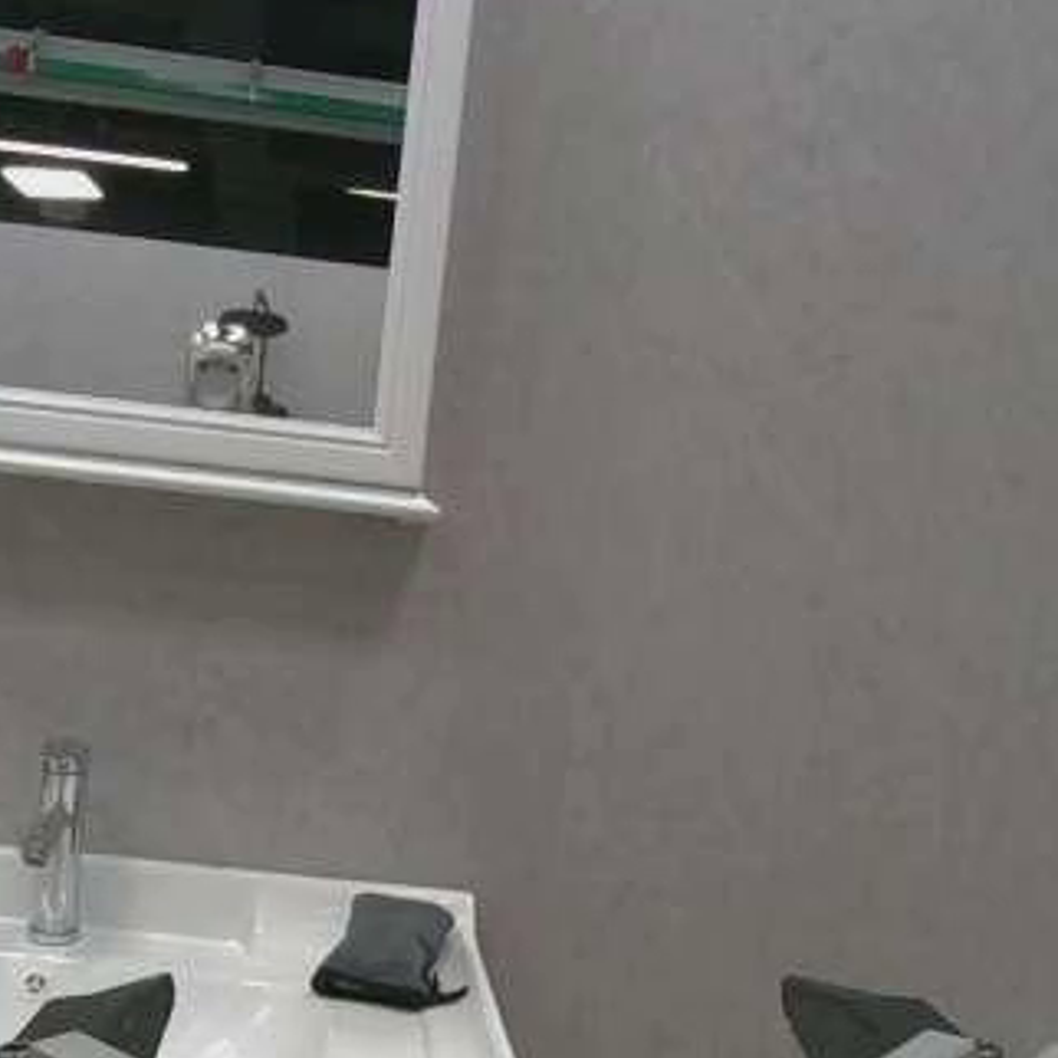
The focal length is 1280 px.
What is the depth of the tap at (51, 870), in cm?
123.6
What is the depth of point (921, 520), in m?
1.272
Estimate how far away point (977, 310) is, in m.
1.250
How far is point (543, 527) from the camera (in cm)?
125.2
